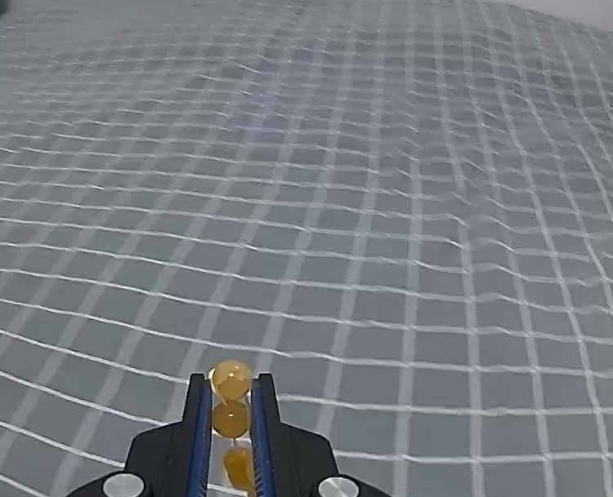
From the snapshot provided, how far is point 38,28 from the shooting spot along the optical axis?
913mm

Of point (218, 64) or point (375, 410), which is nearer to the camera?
point (375, 410)

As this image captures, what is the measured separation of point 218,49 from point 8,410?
0.68 meters

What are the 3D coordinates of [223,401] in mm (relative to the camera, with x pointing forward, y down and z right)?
(115, 37, -19)

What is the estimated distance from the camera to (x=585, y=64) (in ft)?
2.53

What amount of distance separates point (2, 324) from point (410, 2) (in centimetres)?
90.7

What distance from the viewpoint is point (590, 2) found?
2.814 feet

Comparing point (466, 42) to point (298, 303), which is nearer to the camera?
point (298, 303)

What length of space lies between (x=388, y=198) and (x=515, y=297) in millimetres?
168

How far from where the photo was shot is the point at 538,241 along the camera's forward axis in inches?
18.36

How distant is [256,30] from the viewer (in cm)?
83.6

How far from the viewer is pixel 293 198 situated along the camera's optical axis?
503 millimetres

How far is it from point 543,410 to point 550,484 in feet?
0.19

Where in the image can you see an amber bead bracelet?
(229,398)

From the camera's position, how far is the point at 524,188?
538 millimetres

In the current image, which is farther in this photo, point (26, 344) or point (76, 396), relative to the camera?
point (26, 344)

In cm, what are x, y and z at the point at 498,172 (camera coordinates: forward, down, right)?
(55.9, -8.9, 22.8)

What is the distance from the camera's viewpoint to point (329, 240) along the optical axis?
17.78 inches
